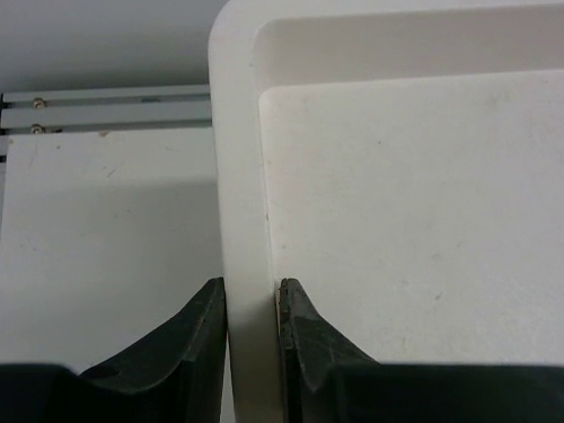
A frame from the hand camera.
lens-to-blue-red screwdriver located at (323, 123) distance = not found
depth diff the spot at pixel (369, 243) - the container located at (238, 133) = 2.6 cm
